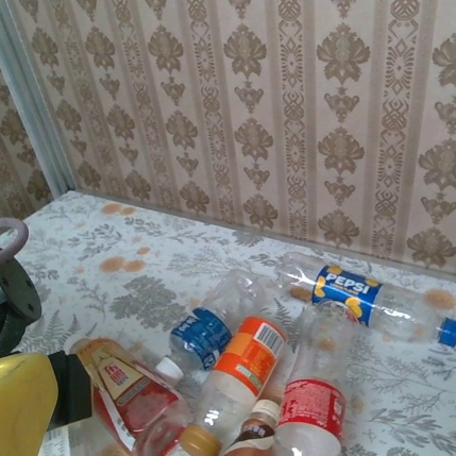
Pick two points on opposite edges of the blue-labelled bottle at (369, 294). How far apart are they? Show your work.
Real size ≈ 5.3 cm
Endpoints: (360, 321), (374, 280)
Size in pixels = √((374 - 360)² + (321 - 280)²) = 43 px
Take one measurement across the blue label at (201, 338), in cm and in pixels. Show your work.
Real size ≈ 4.6 cm
Endpoints: (190, 350), (220, 321)
Size in pixels = √((220 - 190)² + (350 - 321)²) = 42 px
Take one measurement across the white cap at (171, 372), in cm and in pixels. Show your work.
Real size ≈ 2.9 cm
Endpoints: (160, 361), (179, 380)
Size in pixels = √((179 - 160)² + (380 - 361)²) = 27 px
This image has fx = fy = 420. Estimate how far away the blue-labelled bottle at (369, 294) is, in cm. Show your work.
Depth = focal length · real size / size in pixels = 420 · 5.3 / 43 = 51.8 cm
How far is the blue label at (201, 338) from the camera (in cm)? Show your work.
Depth = focal length · real size / size in pixels = 420 · 4.6 / 42 = 46.0 cm
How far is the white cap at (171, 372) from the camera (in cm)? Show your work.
Depth = focal length · real size / size in pixels = 420 · 2.9 / 27 = 45.1 cm
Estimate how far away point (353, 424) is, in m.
0.427
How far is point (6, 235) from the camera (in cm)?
78.2
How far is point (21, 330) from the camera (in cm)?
26.8
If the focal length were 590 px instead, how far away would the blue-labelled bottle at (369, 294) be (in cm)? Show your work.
Depth = focal length · real size / size in pixels = 590 · 5.3 / 43 = 72.7 cm
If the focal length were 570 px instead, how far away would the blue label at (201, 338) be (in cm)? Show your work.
Depth = focal length · real size / size in pixels = 570 · 4.6 / 42 = 62.4 cm
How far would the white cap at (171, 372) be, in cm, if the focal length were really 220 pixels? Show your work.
Depth = focal length · real size / size in pixels = 220 · 2.9 / 27 = 23.6 cm
